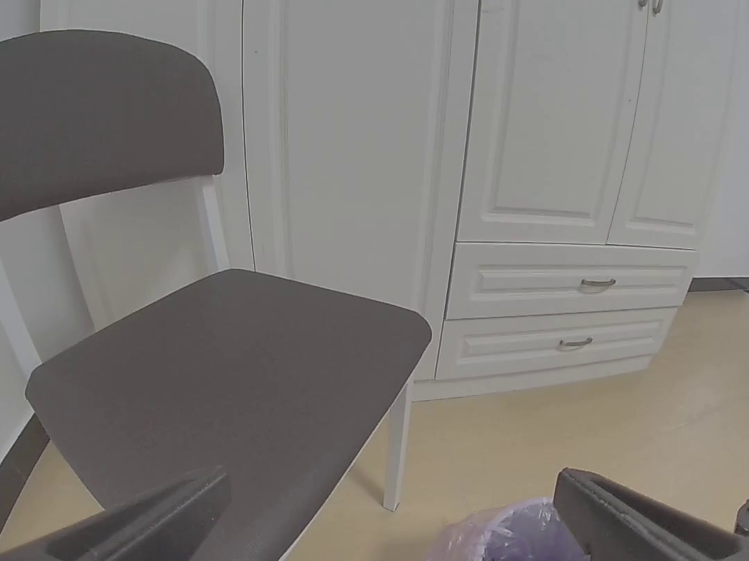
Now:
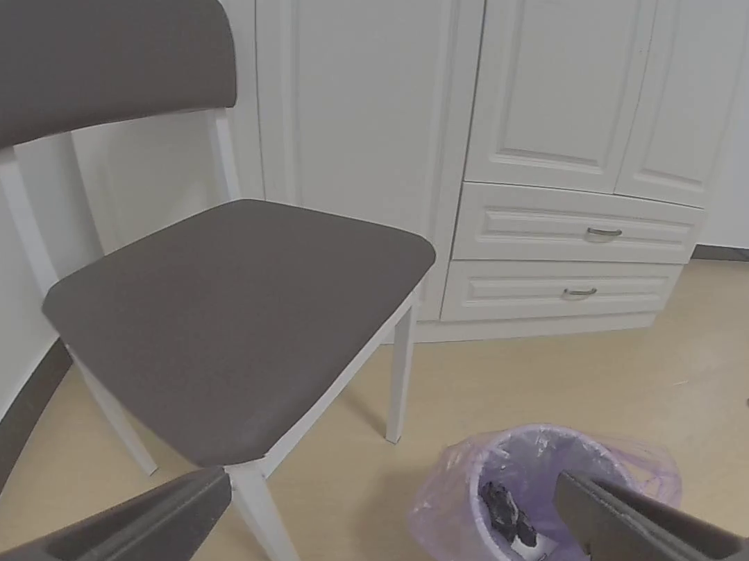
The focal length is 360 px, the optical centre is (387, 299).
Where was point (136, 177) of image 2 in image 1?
[123, 240]
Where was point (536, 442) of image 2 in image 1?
[540, 515]
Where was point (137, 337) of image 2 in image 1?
[124, 440]
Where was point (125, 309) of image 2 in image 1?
[111, 404]
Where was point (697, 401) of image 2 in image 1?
[698, 443]
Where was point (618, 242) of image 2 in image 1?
[612, 291]
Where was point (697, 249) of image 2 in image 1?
[691, 286]
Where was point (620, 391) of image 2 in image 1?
[621, 441]
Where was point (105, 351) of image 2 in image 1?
[92, 454]
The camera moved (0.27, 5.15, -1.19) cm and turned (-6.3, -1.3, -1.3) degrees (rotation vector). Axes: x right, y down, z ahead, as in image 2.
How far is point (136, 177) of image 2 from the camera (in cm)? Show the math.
Match in image 1: (123, 240)
Lens distortion: too large to triangulate
Estimated depth ≈ 60.5 cm
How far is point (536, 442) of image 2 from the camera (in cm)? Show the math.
Match in image 1: (540, 515)
Lens distortion: too large to triangulate
Estimated depth ≈ 45.8 cm
